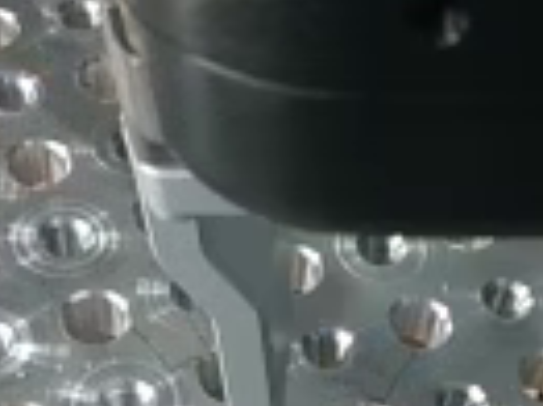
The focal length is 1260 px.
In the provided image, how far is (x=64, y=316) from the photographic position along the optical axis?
174 millimetres

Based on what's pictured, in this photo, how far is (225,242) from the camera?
5.51 inches

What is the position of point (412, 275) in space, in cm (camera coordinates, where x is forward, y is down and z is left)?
(18.3, 1.0, -2.0)

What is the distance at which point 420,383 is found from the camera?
0.171m

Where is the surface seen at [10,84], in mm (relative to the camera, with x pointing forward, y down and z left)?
(201, -18, 39)

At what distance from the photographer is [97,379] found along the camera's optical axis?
168mm

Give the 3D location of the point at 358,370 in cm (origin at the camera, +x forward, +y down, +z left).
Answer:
(17.2, 2.3, -1.2)

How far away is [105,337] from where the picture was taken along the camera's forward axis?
0.567ft

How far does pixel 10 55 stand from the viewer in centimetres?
20.3

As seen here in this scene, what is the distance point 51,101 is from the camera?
0.651 ft

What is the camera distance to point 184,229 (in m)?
0.133

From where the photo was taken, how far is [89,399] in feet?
0.545
